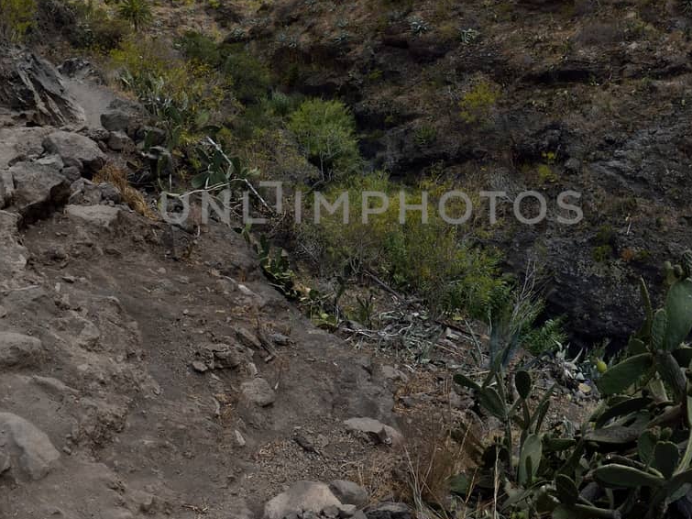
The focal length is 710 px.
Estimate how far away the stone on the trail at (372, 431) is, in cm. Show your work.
Edge pixels: (345, 420), (400, 441)
Real size: about 38.7 cm
Size in the image = sqrt((400 - 345)^2 + (441 - 420)^2) = 59 px
Depth = focal length * real size / size in the image = 710 * 38.7 / 59 = 465.7 cm
